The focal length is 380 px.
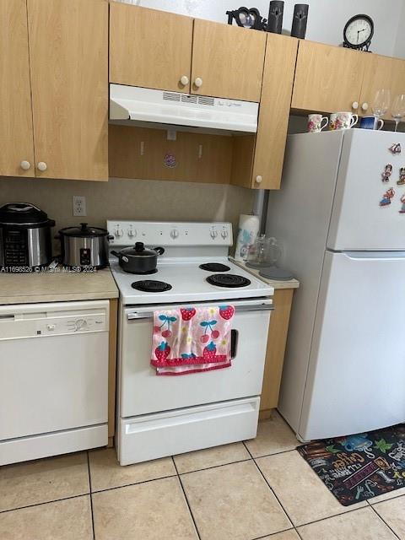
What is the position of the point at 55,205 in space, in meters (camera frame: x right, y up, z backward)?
(-0.84, 0.37, -2.18)

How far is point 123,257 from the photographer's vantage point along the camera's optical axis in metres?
2.02

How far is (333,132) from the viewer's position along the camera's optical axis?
1.83 m

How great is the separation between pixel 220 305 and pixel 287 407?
0.90m

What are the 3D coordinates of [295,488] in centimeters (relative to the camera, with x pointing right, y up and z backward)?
(46, -107, -187)

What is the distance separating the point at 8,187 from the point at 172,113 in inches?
39.1

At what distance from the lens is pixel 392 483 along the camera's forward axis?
193cm

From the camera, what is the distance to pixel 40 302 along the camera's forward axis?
1.63 metres

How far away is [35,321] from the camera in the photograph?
163 cm

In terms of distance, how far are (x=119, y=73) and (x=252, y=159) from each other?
0.82 m

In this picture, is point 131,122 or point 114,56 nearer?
point 114,56

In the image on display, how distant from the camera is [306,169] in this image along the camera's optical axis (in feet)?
6.77

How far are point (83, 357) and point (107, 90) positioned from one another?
4.08ft

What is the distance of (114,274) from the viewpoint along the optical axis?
200 centimetres

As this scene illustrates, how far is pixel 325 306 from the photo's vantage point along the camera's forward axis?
6.31 feet

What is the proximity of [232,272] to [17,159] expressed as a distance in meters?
1.25

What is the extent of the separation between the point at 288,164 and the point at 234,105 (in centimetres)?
49

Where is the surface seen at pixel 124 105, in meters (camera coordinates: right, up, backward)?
(-0.36, 0.76, -1.76)

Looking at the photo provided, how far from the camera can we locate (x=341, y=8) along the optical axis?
2.42m

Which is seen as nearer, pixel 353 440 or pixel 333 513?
pixel 333 513

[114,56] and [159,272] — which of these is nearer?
[114,56]
